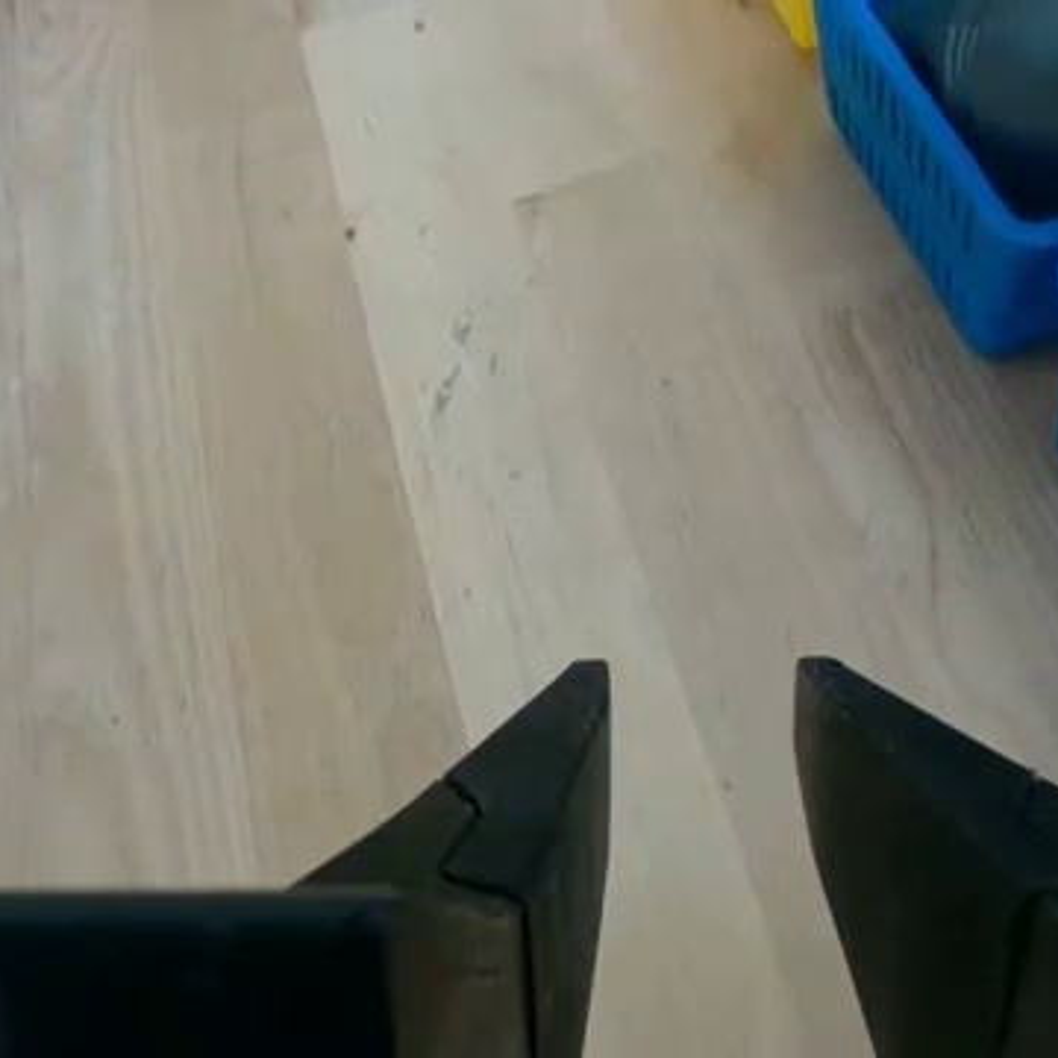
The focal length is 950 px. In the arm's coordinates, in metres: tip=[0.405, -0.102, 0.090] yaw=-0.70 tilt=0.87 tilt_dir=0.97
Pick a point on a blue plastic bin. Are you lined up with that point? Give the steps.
Blue plastic bin: pixel (991, 254)
Where the gripper would land, going straight down: (713, 849)
Offset right in the image ≈ 0.060 m
Offset up in the image ≈ 0.099 m
Image right, in the arm's axes = (cos(yaw), sin(yaw)) = (cos(-0.70), sin(-0.70)) = (0.765, -0.644)
Image up, in the arm's axes = (-sin(yaw), cos(yaw)) = (0.644, 0.765)
Move = offset right × image right + offset up × image up = 0.060 × (0.765, -0.644) + 0.099 × (0.644, 0.765) = (0.110, 0.037) m
Target = tip + move = (0.405, -0.102) + (0.110, 0.037) = (0.515, -0.065) m
Length of the move = √(0.110² + 0.037²) = 0.116 m
Lined up (within 0.02 m)? 0.116 ≥ 0.02, so no
